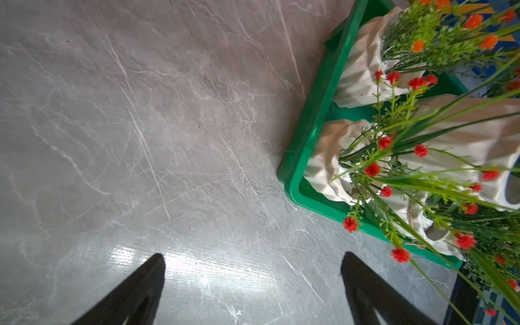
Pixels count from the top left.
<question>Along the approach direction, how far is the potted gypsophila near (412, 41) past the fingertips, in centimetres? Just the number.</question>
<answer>10.8</answer>
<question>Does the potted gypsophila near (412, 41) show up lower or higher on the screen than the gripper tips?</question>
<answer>higher</answer>
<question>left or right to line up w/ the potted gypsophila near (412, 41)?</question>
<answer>right</answer>
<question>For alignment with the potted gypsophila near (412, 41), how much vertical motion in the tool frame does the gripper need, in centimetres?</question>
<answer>10.2 up</answer>
